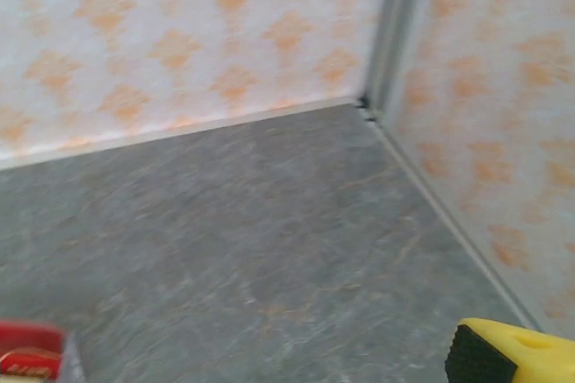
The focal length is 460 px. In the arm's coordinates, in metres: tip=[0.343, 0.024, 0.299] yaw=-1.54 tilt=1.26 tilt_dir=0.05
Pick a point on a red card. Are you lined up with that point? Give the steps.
Red card: at (23, 353)
Where the gripper would land if it went straight down: below the picture
Offset right in the picture ≈ -0.155 m
Offset up in the picture ≈ 0.099 m
Picture right, in the arm's axes = (cos(yaw), sin(yaw)) = (cos(-1.54), sin(-1.54)) = (0.031, -1.000)
Picture up, in the arm's axes = (-sin(yaw), cos(yaw)) = (1.000, 0.031)
Move = offset right * picture right + offset up * picture up = -0.155 * (0.031, -1.000) + 0.099 * (1.000, 0.031) = (0.094, 0.158) m
New position = tip + move = (0.343, 0.024) + (0.094, 0.158) = (0.437, 0.182) m
Distance to move = sqrt(0.094^2 + 0.158^2) = 0.184 m
Lined up (within 0.02 m)? 0.184 >= 0.02, so no
